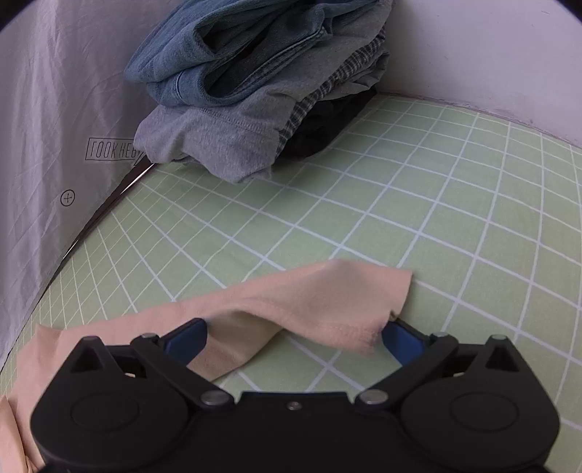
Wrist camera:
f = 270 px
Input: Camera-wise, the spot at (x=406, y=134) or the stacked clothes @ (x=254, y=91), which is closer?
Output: The stacked clothes @ (x=254, y=91)
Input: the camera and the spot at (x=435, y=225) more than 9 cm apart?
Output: Yes
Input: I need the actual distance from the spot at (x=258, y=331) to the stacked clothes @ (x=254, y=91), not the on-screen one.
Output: About 17.5 cm
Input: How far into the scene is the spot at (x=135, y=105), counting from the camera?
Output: About 35.0 cm
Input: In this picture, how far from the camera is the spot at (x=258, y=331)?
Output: About 15.1 cm
